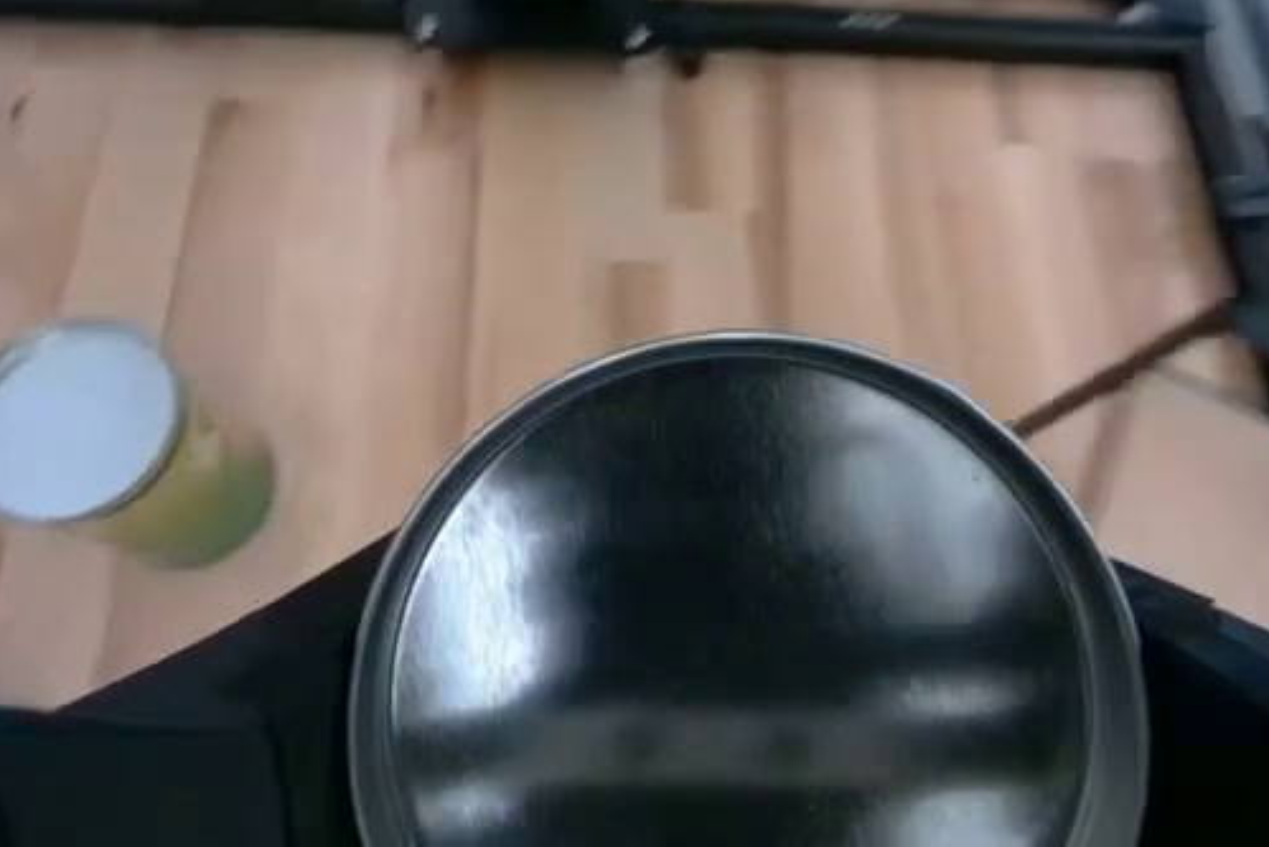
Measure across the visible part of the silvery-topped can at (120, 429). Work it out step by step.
Real span ~ 6.5 cm
Endpoints: (87, 534), (149, 337)
Apparent span = sqrt((149 - 87)**2 + (534 - 337)**2) = 207 px
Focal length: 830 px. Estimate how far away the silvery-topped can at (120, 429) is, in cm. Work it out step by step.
Distance = focal length * real span / apparent span = 830 * 6.5 / 207 = 26.1 cm
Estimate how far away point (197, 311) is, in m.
0.375
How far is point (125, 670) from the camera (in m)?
0.321
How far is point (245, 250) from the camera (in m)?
0.388
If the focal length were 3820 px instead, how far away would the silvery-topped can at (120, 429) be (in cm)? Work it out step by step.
Distance = focal length * real span / apparent span = 3820 * 6.5 / 207 = 120.0 cm
